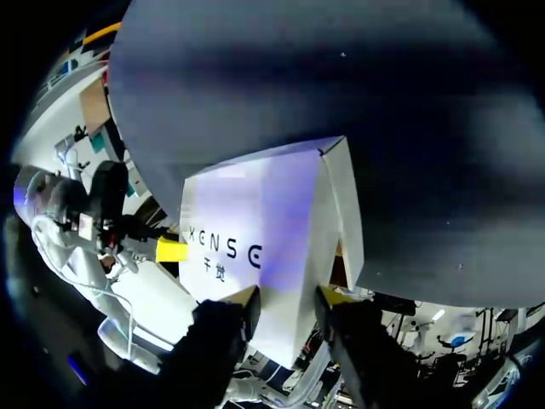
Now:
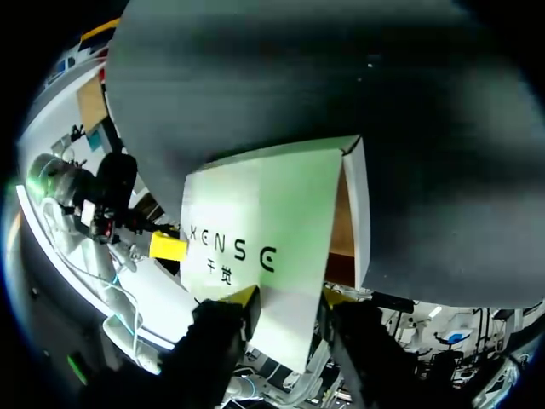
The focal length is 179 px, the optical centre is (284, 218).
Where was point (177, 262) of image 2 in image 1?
[176, 263]
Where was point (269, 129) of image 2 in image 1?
[264, 136]
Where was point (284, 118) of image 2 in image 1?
[278, 124]
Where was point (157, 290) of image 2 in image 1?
[158, 292]
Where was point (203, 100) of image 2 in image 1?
[202, 107]
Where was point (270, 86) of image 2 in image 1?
[264, 94]
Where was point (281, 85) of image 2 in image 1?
[275, 93]
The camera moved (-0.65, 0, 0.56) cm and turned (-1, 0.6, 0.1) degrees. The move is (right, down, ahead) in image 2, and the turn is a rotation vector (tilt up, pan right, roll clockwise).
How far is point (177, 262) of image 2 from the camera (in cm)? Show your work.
Match in image 1: (176, 263)
Lens distortion: too large to triangulate
Depth: about 167.8 cm
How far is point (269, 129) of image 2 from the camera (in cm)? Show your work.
Match in image 1: (264, 136)
Lens distortion: too large to triangulate
Depth: about 14.0 cm
